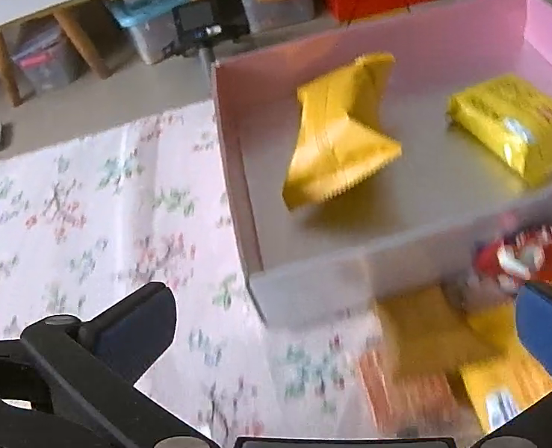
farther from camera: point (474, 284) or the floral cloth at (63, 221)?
The floral cloth at (63, 221)
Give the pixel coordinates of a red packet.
(541, 254)
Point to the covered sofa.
Can't see any covered sofa
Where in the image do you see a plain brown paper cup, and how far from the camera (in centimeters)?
Not in the image
